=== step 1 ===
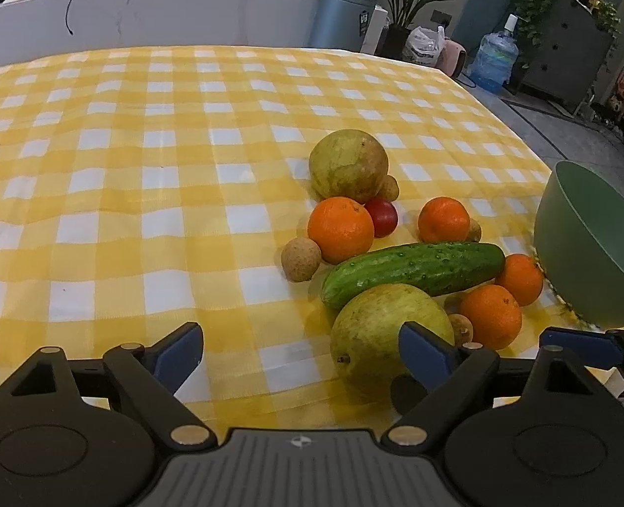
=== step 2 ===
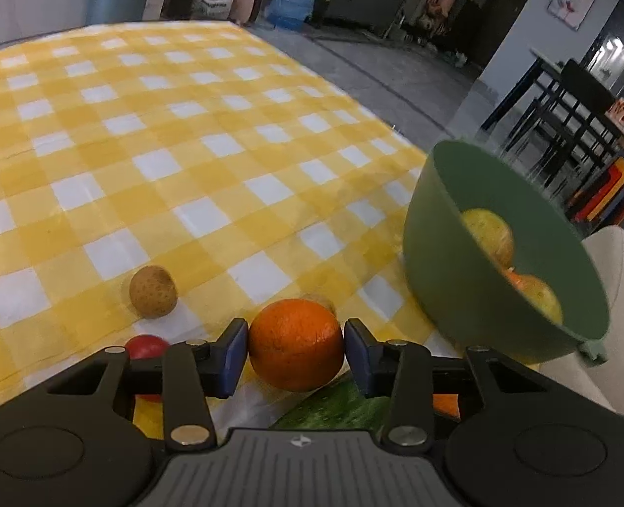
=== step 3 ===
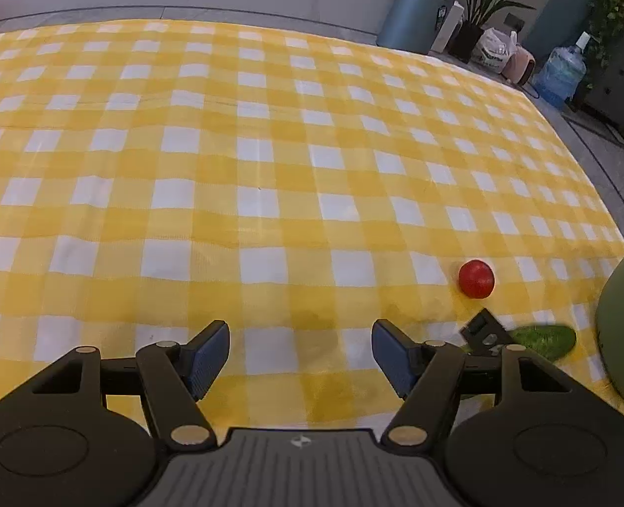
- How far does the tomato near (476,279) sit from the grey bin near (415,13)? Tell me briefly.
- roughly 147.5 centimeters
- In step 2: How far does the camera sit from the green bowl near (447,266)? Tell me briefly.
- I'd say 20.9 centimeters.
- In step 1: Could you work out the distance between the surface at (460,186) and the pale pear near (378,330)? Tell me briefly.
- Roughly 26.6 centimeters in a straight line.
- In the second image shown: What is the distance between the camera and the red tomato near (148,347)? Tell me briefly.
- Around 13.9 centimeters.
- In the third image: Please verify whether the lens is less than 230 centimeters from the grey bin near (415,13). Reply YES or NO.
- YES.
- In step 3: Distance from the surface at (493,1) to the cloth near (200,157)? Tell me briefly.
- The distance is about 215.8 centimeters.
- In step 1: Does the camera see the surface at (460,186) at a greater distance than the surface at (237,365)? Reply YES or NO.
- YES.
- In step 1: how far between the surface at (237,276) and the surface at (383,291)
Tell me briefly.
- It comes to 9.7 centimeters.
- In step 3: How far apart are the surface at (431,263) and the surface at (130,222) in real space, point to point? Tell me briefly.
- Roughly 22.3 centimeters.
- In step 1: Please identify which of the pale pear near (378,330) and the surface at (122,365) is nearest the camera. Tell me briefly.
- The surface at (122,365) is closer.
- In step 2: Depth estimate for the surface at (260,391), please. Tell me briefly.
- It's roughly 17.0 centimeters from the lens.
